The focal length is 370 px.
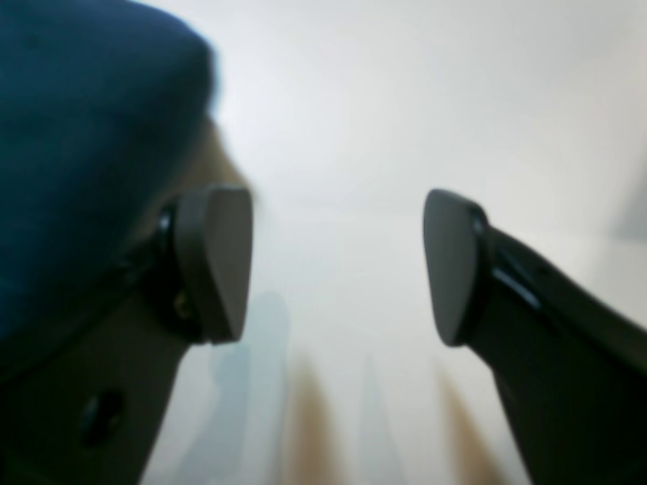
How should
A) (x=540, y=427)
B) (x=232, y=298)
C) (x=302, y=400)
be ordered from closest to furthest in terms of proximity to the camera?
(x=540, y=427) < (x=232, y=298) < (x=302, y=400)

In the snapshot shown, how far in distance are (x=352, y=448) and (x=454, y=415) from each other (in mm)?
49

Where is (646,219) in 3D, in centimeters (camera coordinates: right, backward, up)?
(17.6, -19.4, 1.2)

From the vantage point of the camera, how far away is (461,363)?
17.4 centimetres

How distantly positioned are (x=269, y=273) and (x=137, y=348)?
0.375 feet

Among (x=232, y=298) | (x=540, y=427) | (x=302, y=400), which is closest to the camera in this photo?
(x=540, y=427)

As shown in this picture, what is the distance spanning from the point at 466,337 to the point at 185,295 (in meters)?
0.07

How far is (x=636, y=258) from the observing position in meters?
0.19

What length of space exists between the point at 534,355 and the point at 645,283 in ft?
0.56

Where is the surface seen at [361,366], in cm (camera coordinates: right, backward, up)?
(1.8, -17.4, -5.8)

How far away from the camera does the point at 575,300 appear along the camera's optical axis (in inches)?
2.49

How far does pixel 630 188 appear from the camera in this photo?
20.0cm

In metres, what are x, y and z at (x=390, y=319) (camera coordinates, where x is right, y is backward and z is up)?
(0.033, -0.179, -0.038)

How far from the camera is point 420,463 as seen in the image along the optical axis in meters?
0.16

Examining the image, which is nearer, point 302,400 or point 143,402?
point 143,402

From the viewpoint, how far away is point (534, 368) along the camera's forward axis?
67 mm

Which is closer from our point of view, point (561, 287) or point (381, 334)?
point (561, 287)

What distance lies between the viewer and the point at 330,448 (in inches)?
6.48

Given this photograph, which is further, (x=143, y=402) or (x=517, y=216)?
(x=517, y=216)

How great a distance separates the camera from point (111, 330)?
0.07 meters

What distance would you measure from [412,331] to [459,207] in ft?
0.35

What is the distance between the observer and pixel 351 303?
7.17 inches

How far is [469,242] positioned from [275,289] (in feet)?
0.40
